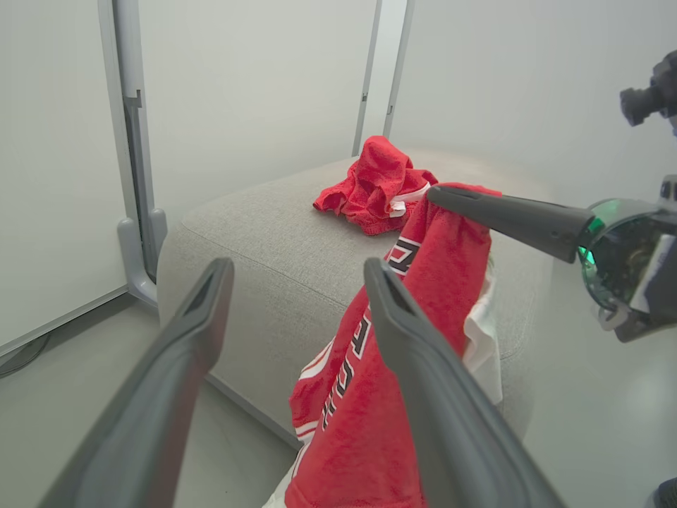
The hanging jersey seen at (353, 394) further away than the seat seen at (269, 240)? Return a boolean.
false
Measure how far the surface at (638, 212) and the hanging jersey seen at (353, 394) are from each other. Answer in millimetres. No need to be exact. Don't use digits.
one hundred sixty-five millimetres
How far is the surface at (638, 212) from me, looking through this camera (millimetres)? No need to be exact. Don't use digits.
one hundred forty-four millimetres
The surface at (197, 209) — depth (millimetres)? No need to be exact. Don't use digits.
five hundred sixty-nine millimetres
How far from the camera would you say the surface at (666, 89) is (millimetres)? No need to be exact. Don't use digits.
one hundred forty-two millimetres
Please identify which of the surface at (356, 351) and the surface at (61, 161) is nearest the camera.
the surface at (356, 351)
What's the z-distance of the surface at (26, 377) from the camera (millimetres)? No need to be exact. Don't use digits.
six hundred five millimetres
